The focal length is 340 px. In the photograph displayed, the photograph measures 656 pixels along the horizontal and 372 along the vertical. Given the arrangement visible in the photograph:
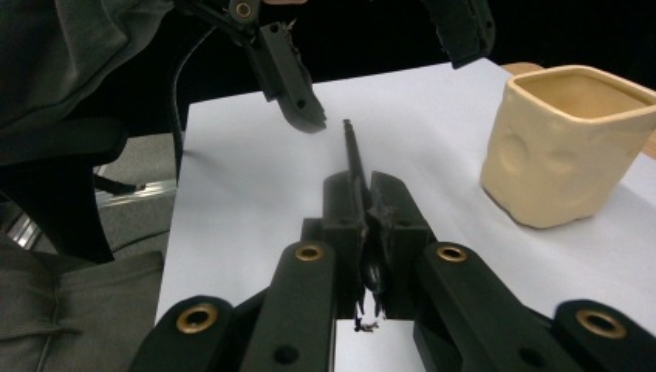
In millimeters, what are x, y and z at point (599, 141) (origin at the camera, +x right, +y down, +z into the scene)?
(185, -30, 226)

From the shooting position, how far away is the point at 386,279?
0.079 m

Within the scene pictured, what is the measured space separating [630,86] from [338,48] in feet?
2.479

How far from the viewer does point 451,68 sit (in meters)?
0.548

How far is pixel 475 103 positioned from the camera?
46.1 centimetres

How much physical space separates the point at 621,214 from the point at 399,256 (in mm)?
330

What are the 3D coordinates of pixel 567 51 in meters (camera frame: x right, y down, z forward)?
(0.848, -0.475, 1.174)

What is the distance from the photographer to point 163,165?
154.8cm

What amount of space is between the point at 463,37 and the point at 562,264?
0.698 feet

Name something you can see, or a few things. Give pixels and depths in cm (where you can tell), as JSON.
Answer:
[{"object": "cream square cup", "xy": [568, 143], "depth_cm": 22.7}, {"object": "thin black pen", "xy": [355, 155]}]

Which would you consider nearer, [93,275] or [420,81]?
[93,275]

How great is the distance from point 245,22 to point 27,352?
0.985 ft

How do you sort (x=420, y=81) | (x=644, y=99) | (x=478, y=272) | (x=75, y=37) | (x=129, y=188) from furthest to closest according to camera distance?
1. (x=129, y=188)
2. (x=420, y=81)
3. (x=644, y=99)
4. (x=75, y=37)
5. (x=478, y=272)

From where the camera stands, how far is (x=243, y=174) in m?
0.384

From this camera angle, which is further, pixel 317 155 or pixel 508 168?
pixel 317 155

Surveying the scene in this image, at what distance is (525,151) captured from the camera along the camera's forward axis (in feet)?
0.852

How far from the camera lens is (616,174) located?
25.5cm

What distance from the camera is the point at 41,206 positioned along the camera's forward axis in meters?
0.422
